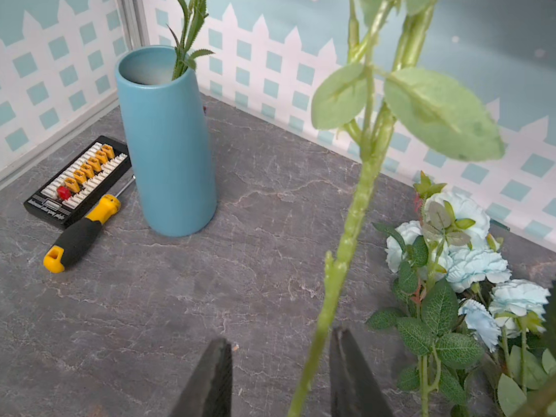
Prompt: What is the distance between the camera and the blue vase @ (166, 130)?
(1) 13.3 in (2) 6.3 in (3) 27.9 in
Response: 1

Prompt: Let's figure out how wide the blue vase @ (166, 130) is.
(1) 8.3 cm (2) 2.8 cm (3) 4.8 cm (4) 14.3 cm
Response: 1

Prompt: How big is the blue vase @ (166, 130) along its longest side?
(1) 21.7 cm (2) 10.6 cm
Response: 1

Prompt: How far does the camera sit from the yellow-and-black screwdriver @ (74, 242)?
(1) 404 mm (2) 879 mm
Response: 1

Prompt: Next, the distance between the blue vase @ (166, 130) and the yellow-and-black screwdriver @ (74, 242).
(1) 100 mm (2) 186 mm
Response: 2

